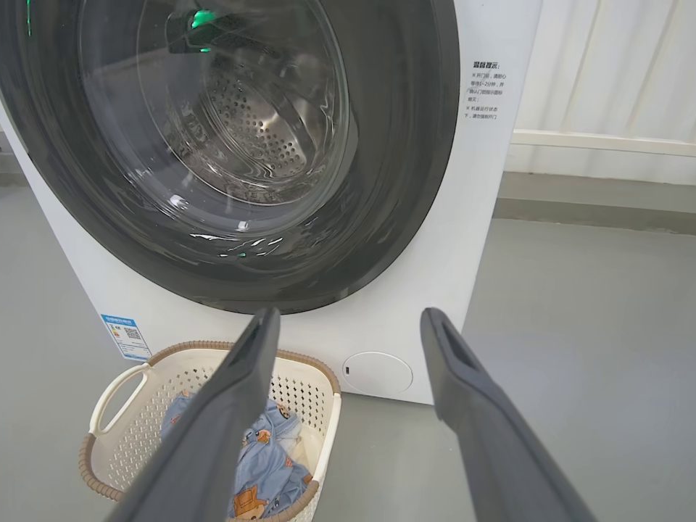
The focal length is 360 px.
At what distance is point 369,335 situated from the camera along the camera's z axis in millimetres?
486

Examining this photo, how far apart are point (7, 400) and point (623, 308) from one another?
1194 mm

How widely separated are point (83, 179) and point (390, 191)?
346 mm

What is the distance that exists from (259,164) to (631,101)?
1.111m

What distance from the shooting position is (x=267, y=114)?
0.404m

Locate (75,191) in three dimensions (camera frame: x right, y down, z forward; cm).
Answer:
(-31.3, -8.0, 39.5)

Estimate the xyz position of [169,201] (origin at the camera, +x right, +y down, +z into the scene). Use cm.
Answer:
(-21.5, -7.1, 42.3)

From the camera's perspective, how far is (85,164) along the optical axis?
385 mm

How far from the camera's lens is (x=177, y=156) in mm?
430

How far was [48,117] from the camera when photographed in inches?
14.08

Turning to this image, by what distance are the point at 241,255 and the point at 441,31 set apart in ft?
0.951

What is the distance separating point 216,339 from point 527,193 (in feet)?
3.237

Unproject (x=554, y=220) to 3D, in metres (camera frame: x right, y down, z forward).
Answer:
(0.625, -0.124, 1.093)

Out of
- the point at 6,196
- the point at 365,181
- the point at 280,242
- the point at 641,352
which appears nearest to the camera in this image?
the point at 365,181

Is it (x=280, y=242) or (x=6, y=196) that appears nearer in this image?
(x=280, y=242)

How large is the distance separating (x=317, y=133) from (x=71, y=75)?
26.1 cm

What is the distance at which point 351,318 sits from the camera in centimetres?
47.4

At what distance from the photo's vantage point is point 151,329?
557 mm

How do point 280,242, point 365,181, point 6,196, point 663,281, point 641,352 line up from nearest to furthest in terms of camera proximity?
point 365,181 < point 280,242 < point 641,352 < point 663,281 < point 6,196

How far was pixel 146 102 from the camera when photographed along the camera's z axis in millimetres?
395

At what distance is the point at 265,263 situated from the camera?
1.319ft

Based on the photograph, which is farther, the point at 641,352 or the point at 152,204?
the point at 641,352

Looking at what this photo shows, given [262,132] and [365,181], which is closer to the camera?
[365,181]
